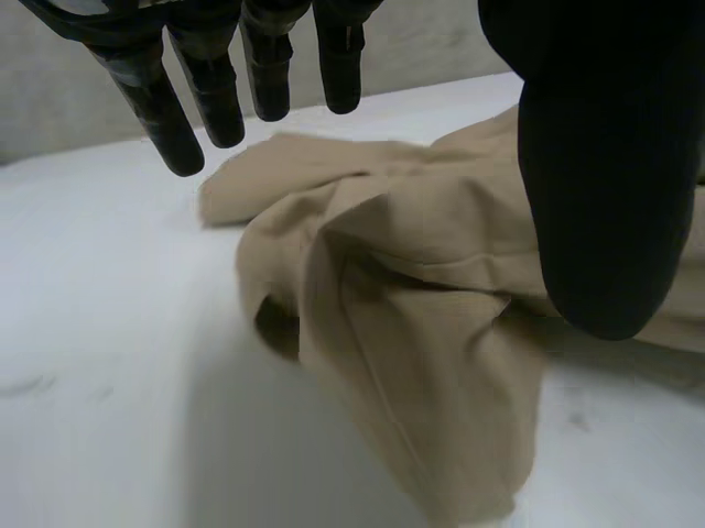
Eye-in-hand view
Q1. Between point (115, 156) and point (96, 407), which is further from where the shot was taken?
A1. point (115, 156)

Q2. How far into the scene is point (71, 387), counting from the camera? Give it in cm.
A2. approx. 23.0 centimetres

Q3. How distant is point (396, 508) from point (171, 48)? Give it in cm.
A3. approx. 71.1 centimetres

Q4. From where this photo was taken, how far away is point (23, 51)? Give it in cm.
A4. approx. 61.6 centimetres

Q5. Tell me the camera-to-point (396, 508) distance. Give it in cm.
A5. approx. 16.4 centimetres

